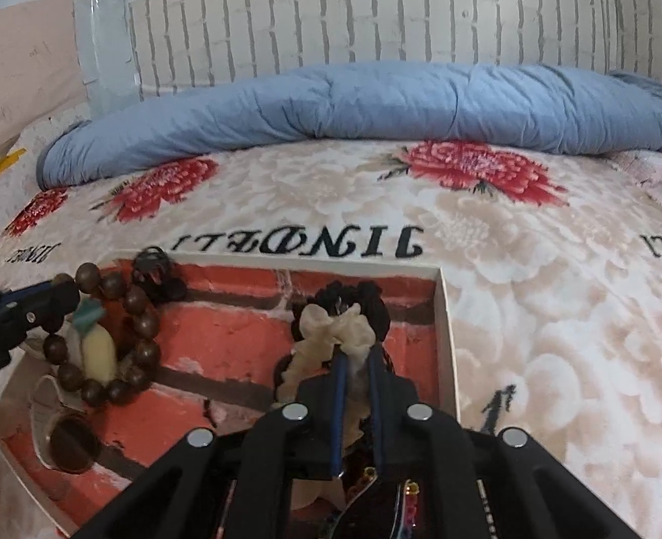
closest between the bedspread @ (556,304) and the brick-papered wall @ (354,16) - the bedspread
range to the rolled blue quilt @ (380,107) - 52 cm
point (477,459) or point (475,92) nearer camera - point (477,459)
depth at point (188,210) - 40 cm
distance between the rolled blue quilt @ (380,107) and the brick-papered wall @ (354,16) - 51 cm
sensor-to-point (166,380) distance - 19 cm
